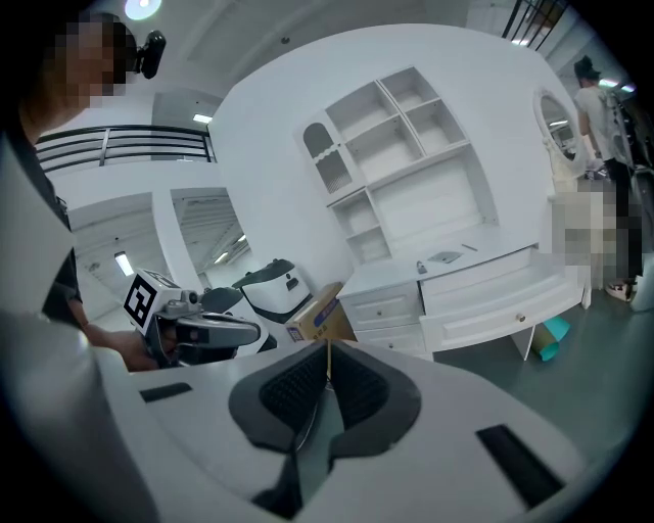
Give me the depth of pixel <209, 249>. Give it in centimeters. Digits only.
437.5
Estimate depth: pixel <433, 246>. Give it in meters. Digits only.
0.841
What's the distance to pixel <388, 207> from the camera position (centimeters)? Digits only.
109.2
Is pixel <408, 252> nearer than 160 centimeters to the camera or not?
Yes.
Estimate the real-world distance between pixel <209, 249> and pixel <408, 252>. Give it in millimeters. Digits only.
5630
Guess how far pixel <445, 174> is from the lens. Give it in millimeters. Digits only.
836
